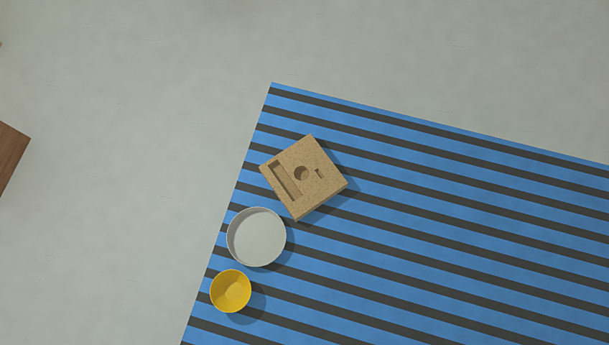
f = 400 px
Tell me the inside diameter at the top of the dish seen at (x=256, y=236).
roughly 13.3 cm
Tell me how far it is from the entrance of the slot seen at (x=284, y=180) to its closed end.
roughly 1.6 cm
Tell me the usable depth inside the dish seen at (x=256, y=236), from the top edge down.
roughly 2.1 cm
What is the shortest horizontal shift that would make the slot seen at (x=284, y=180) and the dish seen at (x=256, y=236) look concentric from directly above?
roughly 14.2 cm
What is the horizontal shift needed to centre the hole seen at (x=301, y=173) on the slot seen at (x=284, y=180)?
roughly 4.2 cm
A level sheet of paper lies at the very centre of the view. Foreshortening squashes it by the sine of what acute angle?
roughly 72°
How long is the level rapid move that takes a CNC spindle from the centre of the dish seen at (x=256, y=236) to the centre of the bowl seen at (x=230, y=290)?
roughly 12.8 cm
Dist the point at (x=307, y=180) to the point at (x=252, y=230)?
roughly 17.3 cm
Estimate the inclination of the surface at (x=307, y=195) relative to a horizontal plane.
roughly 1°
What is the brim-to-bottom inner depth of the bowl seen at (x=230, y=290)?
roughly 3.6 cm
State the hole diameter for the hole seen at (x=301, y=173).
roughly 3.6 cm
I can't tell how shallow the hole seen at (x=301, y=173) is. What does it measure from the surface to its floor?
roughly 1.9 cm
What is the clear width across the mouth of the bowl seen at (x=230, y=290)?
roughly 8.6 cm
